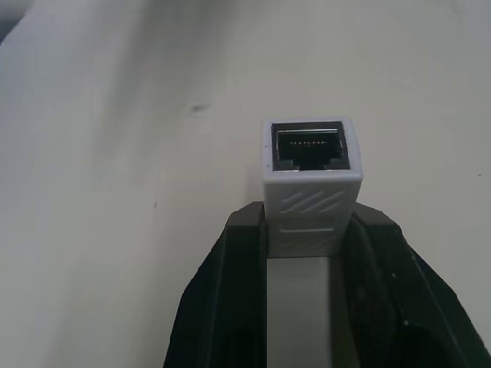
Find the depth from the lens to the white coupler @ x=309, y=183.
Roughly 7.4 cm.

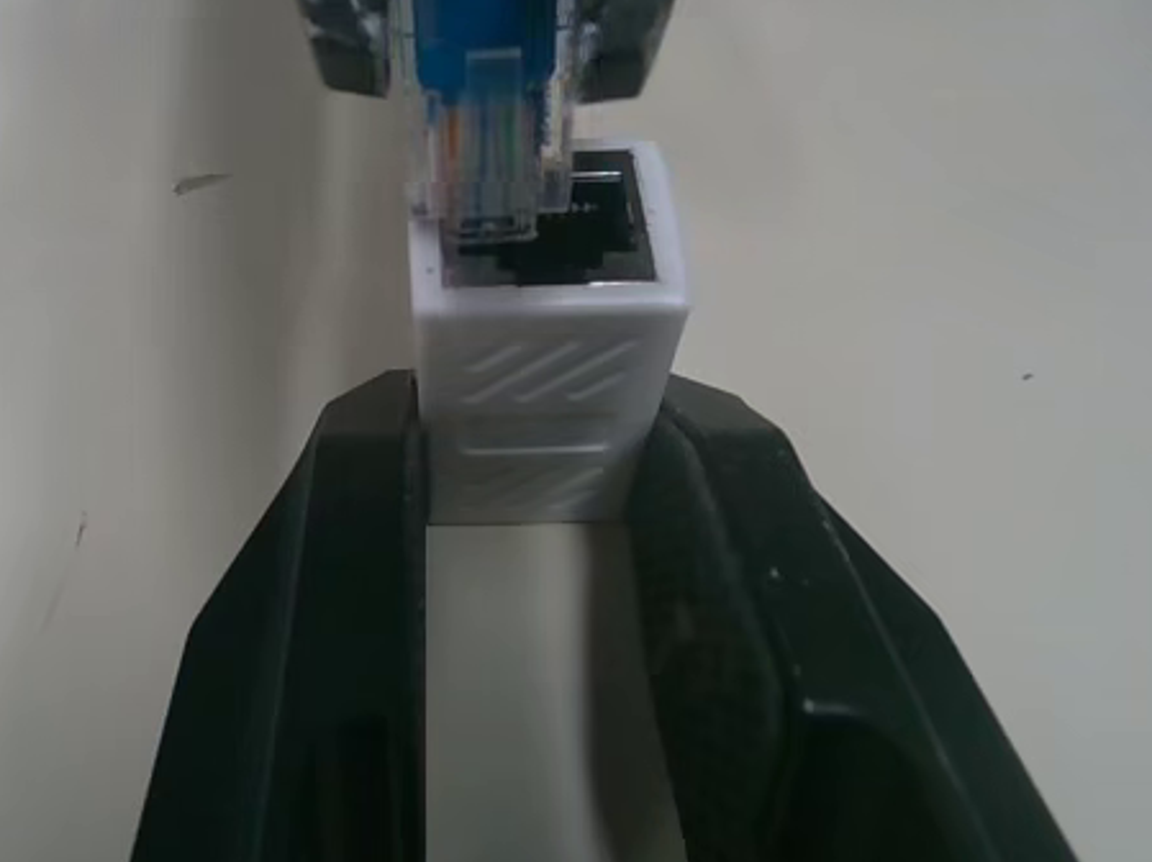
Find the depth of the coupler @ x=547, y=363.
Roughly 7.6 cm.

